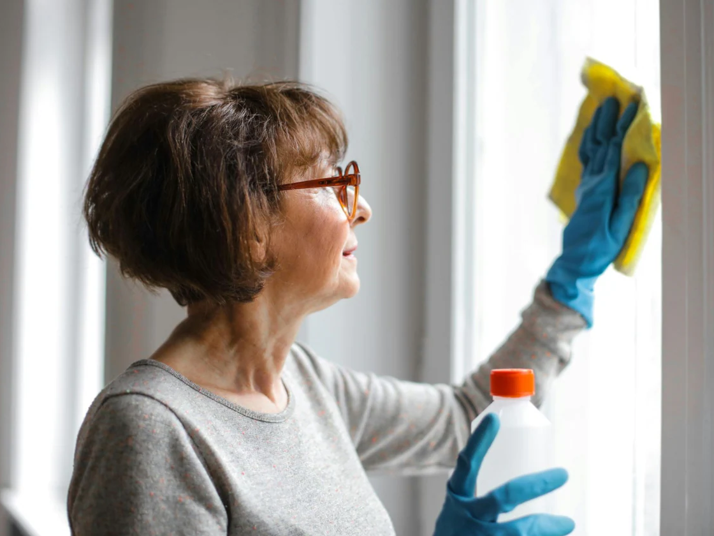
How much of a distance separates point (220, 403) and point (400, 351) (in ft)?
1.77

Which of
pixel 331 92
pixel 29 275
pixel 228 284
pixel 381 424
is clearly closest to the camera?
pixel 228 284

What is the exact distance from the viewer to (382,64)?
1.26 metres

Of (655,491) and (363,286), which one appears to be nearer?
(655,491)

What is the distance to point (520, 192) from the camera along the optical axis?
1129 mm

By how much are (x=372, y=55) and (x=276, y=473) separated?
0.80 meters

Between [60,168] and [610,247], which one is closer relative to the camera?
[610,247]

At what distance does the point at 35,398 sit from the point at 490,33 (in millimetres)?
1574

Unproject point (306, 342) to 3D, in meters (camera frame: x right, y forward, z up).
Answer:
(-0.09, 1.24, -0.14)

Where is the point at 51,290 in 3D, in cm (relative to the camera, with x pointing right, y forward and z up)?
(-88, 193, -6)

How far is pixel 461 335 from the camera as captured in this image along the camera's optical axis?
1.21 metres

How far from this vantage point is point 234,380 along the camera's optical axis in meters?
0.84

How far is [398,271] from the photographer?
1267 millimetres

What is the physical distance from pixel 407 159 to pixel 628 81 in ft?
1.59

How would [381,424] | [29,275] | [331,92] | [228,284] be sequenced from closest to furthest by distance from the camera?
[228,284]
[381,424]
[331,92]
[29,275]

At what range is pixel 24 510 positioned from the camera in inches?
66.8

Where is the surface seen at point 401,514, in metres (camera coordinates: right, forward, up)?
(0.08, 1.26, -0.46)

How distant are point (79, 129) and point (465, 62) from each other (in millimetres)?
1283

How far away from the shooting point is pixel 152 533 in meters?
0.65

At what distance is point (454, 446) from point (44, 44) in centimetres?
159

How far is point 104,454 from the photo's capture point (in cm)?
68

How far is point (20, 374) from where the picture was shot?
1.86 metres
